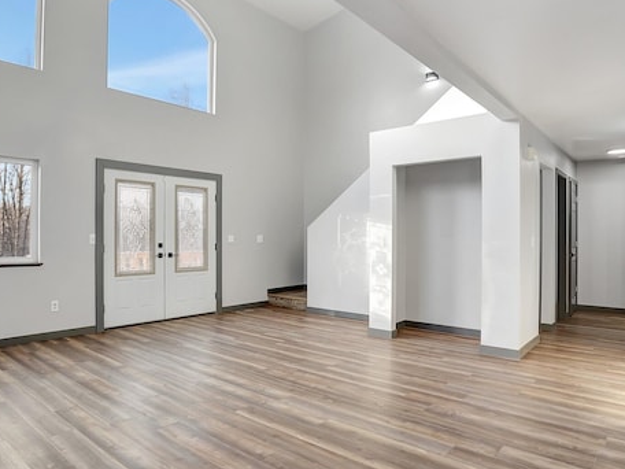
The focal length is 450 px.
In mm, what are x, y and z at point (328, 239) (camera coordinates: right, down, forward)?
(222, 74, 6980)

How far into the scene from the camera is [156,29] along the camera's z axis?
6.47m

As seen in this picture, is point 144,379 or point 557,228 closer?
point 144,379

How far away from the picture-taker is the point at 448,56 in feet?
9.86

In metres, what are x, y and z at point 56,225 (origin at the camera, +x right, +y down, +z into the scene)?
(-3.10, -0.11, 5.11)

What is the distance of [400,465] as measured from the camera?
96.1 inches

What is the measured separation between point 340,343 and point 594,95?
11.2 feet

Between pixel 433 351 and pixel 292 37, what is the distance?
669 cm

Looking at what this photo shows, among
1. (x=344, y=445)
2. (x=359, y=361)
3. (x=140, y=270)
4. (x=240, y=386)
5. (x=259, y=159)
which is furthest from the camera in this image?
(x=259, y=159)

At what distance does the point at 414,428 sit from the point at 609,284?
6.45 m

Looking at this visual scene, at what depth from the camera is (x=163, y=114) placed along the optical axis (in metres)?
6.35

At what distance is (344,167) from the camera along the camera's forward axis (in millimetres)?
8545

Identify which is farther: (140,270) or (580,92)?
(140,270)

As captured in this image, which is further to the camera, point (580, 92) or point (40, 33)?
point (40, 33)

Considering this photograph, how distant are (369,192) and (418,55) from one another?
3.45m

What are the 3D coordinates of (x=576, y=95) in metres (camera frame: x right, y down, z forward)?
(2.28, -1.22, 4.18)

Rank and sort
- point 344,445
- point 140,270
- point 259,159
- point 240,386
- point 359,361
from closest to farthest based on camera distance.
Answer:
1. point 344,445
2. point 240,386
3. point 359,361
4. point 140,270
5. point 259,159

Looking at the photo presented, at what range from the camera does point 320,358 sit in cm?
455

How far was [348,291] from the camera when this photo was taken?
6.78m

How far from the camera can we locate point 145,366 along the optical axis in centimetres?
409

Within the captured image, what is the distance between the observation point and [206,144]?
6.97 metres

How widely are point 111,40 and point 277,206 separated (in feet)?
12.7

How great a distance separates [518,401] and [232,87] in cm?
618
